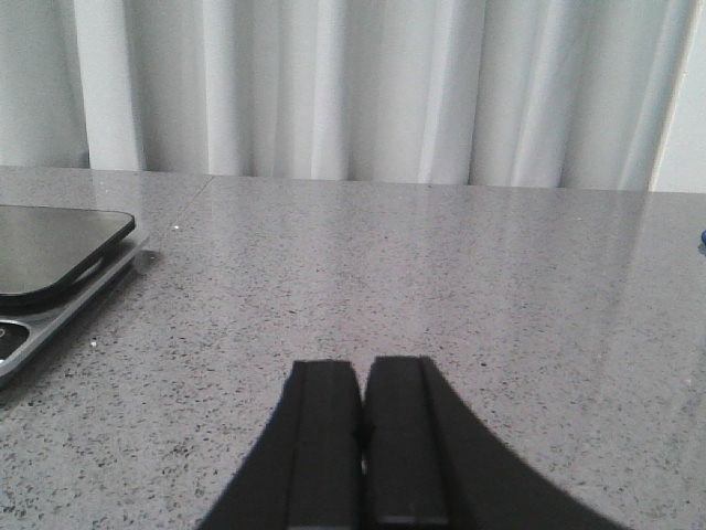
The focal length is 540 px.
Query: Depth to the point at [595, 176], please. Use a full sentence.
Result: The depth of the point at [595, 176] is 0.734 metres.
Query: Depth to the point at [256, 332], please. Use a full sentence.
Result: The depth of the point at [256, 332] is 0.337 metres.
Query: Depth to the point at [516, 473], please. Use a full sentence.
Result: The depth of the point at [516, 473] is 0.071 metres.
Query: Depth to the point at [18, 479], please. Use a full sentence.
Result: The depth of the point at [18, 479] is 0.220 metres.
Query: Depth to the point at [436, 379], please. Use a full sentence.
Result: The depth of the point at [436, 379] is 0.098 metres.
Query: Depth to the point at [249, 158], please. Use a full sentence.
Result: The depth of the point at [249, 158] is 0.707 metres.
